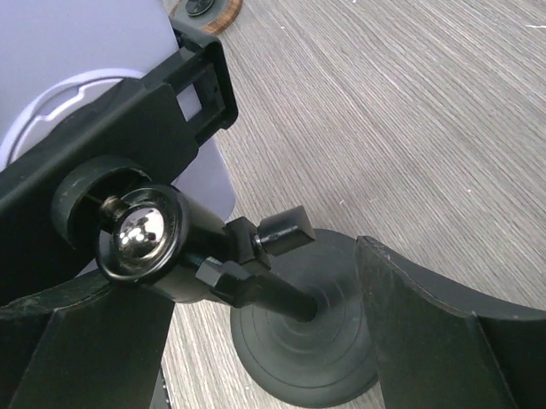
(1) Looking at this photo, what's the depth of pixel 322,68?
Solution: 0.311 m.
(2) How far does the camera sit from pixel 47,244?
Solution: 0.085 m.
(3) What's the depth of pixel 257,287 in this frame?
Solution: 0.087 m.
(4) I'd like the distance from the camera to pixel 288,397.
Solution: 0.214 m.
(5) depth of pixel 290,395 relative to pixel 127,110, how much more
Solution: 0.128 m.
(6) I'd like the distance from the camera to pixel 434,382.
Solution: 0.076 m.
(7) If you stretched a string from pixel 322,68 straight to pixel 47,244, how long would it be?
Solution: 0.280 m.
